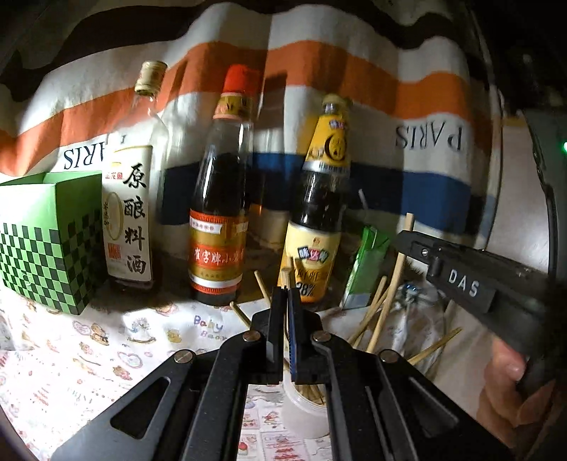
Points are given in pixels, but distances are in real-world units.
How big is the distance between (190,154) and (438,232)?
283 mm

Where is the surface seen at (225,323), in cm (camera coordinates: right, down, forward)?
(-5.8, 8.8, 20.4)

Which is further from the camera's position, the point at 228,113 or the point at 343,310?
the point at 343,310

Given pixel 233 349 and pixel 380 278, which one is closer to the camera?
pixel 233 349

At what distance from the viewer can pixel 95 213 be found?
0.548 ft

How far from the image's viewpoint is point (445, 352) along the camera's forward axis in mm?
268

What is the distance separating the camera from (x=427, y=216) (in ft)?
0.702

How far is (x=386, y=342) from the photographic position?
0.282 meters

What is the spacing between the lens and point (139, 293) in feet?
0.651

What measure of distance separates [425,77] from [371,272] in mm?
281

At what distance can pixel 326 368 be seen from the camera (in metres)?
0.067

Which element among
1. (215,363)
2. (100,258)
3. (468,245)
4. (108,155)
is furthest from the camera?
(468,245)

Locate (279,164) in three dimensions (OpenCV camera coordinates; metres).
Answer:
(-0.003, -0.077, 0.224)

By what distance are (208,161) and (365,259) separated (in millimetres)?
202

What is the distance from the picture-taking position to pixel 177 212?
21.5cm

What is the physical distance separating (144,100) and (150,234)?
17.7 centimetres

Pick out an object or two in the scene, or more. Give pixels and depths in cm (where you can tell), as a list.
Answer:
- green checkered box (50, 248)
- striped towel (425, 149): 21.4 cm
- patterned cloth (106, 355)
- small green carton (365, 273): 24.9 cm

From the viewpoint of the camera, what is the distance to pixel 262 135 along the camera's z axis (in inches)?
9.23
